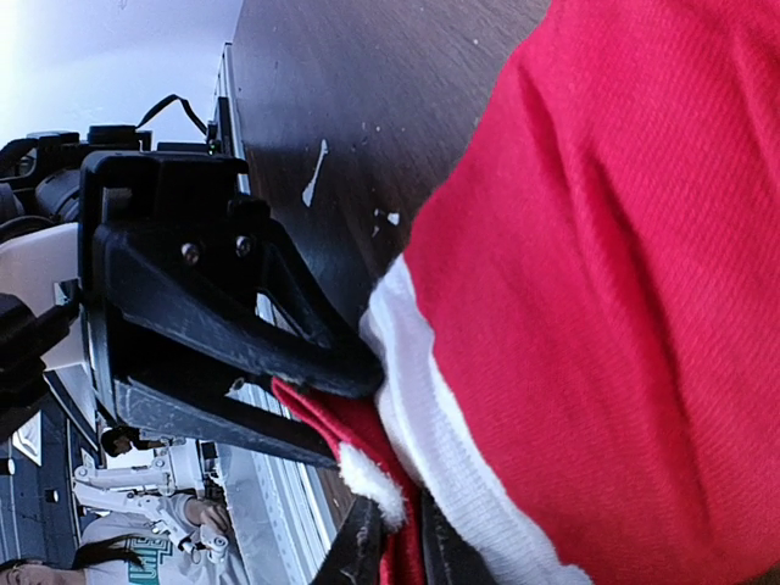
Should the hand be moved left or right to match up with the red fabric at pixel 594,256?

right

